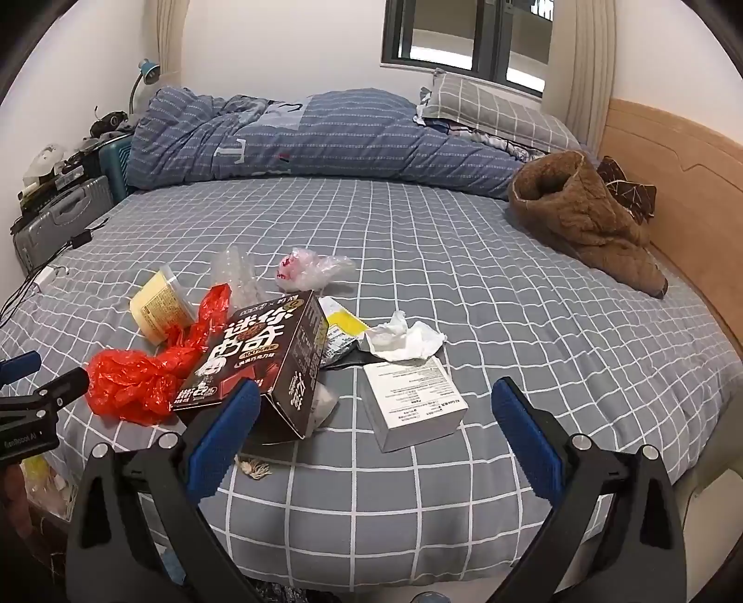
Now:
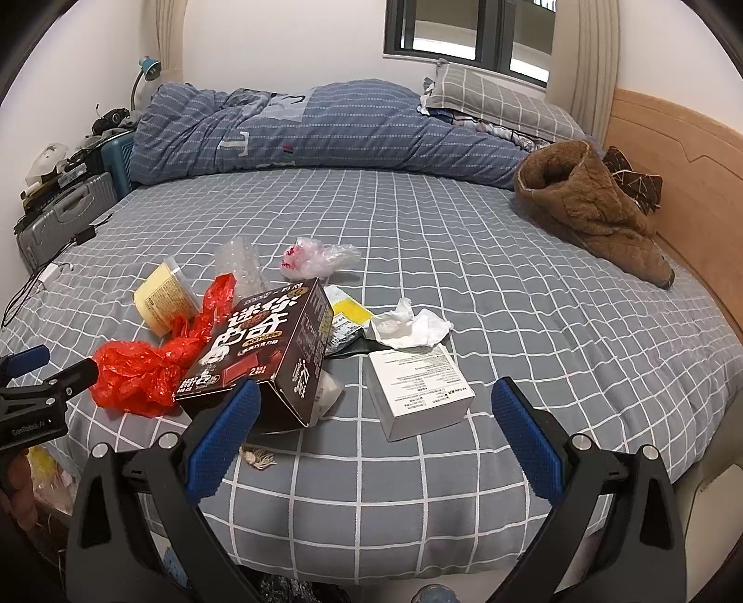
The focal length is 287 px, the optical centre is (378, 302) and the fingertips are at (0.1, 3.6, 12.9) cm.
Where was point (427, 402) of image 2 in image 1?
[421, 414]
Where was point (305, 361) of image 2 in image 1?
[301, 373]
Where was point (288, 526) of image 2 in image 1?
[284, 534]
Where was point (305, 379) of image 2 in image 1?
[301, 391]
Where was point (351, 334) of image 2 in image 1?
[346, 346]
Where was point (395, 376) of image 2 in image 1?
[389, 388]
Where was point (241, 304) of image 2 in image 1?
[236, 315]
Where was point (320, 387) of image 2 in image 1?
[315, 398]
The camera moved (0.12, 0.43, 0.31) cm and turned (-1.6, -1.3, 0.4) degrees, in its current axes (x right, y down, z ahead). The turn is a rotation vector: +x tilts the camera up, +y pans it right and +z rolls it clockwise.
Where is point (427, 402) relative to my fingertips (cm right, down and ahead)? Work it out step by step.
Same point in image 1: (421, 414)
Lens distortion: small
With the camera's turn undone = (421, 414) rotated by (1.6, 1.3, -0.4) degrees = (428, 405)
Parallax in y = 405 - 402 = 3 px, too small to triangulate
Estimated depth ≈ 20.3 cm
Right of the camera ≈ 3.7 cm
Down from the camera ≈ 7.5 cm
Offset = (right, down, depth) - fingertips = (3.7, 7.5, 20.3) - (0.1, 3.6, 12.9) = (3.6, 3.9, 7.4) cm
Between the fingers? no
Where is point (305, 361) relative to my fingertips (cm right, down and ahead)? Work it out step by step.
Same point in image 1: (301, 373)
Lens distortion: small
With the camera's turn undone = (301, 373) rotated by (1.6, 1.3, -0.4) degrees = (309, 365)
Parallax in x = 309 - 305 = 4 px, too small to triangulate
Estimated depth ≈ 18.6 cm
Right of the camera ≈ -4.9 cm
Down from the camera ≈ 3.9 cm
Offset = (right, down, depth) - fingertips = (-4.9, 3.9, 18.6) - (0.1, 3.6, 12.9) = (-5.0, 0.3, 5.7) cm
Between the fingers? no
